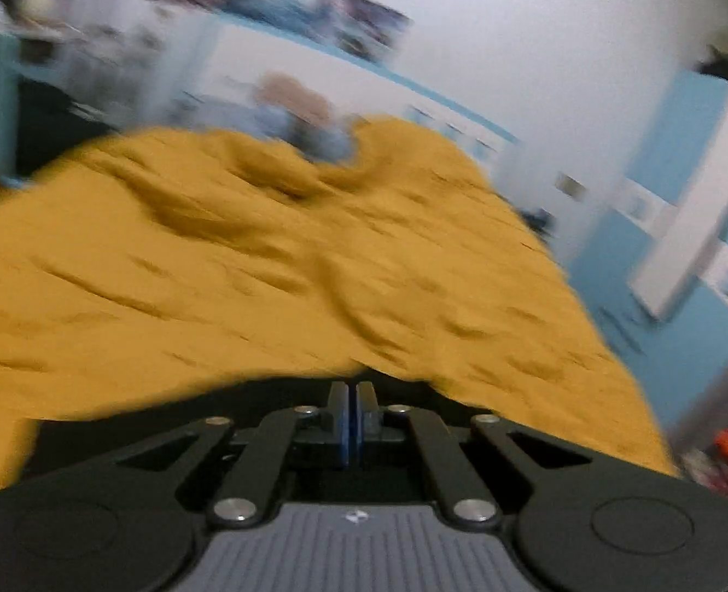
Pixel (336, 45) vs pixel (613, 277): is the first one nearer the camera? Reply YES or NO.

YES

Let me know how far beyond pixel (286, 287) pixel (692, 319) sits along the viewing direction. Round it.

About 2 feet

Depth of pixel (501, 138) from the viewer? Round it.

About 6 feet

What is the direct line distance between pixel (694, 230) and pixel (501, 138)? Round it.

About 4 feet

